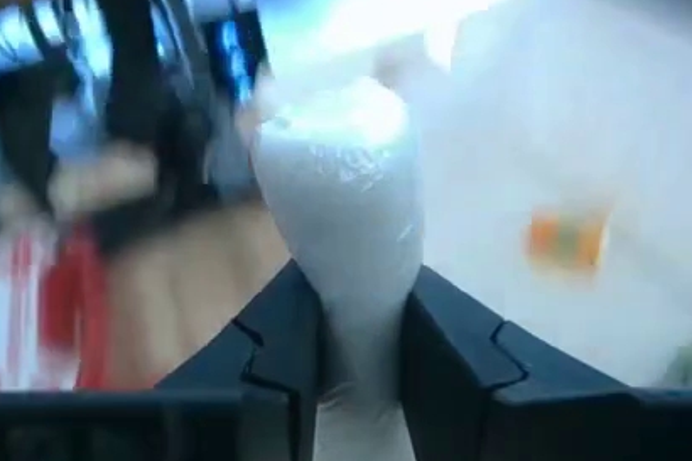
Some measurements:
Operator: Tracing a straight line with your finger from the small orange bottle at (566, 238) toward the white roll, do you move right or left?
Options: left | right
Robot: left
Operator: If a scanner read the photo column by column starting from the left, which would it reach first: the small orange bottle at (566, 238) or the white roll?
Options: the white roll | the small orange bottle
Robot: the white roll
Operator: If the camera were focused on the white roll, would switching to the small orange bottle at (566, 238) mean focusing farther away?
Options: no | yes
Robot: yes
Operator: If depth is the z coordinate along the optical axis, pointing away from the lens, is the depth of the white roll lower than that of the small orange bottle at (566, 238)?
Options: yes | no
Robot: yes
